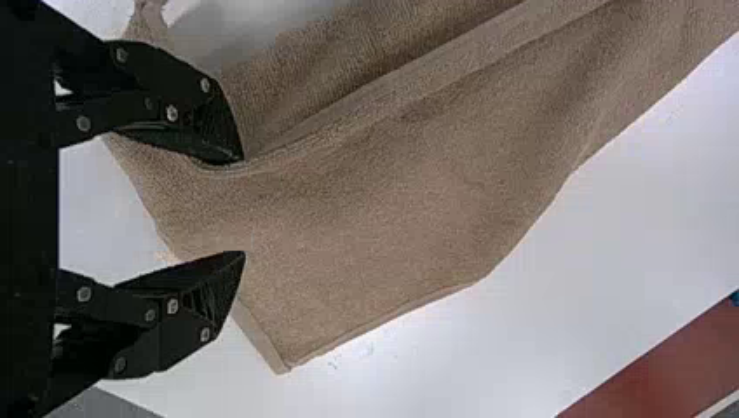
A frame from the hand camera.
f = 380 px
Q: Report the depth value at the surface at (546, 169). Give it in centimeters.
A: 27.5
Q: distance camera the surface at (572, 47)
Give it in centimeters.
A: 24.3
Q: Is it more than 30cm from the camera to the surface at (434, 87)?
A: nope
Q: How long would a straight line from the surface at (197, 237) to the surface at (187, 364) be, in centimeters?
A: 13.6
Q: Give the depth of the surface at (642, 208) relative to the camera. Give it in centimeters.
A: 33.0
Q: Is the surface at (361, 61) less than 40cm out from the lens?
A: yep
